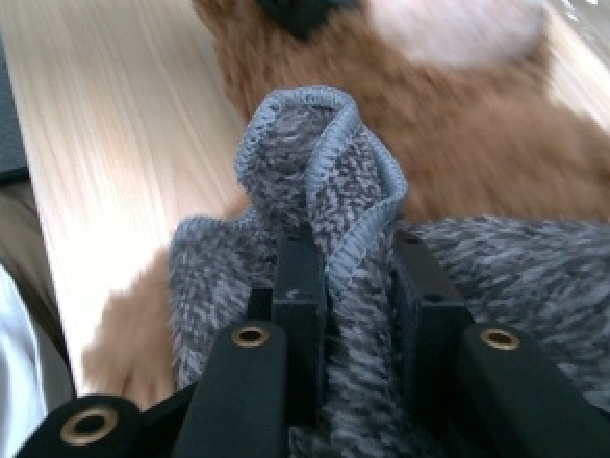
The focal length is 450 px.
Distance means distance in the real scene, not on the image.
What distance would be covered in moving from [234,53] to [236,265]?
3.62 inches

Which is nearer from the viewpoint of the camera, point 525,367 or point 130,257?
point 525,367

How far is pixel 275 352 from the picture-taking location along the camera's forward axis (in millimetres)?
65

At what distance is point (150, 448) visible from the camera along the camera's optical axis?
0.061 meters

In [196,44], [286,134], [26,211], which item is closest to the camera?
[286,134]

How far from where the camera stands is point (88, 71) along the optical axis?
260 mm

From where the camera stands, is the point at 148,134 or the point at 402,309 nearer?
the point at 402,309

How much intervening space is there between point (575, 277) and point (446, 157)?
5.0 cm

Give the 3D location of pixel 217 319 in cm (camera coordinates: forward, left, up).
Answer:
(10.4, 2.0, -2.1)

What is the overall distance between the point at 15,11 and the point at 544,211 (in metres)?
0.317

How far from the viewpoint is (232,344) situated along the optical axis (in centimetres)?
6.7

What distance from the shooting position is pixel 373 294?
8.7 centimetres

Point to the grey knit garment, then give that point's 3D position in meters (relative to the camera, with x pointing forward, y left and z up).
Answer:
(327, 177), at (0.102, -0.005, 0.012)

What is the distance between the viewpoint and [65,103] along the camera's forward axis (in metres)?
0.248

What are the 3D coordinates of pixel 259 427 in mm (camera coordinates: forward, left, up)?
(52, 5, -23)

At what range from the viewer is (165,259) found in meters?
0.210

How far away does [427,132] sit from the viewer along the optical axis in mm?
135

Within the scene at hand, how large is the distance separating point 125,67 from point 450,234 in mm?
225
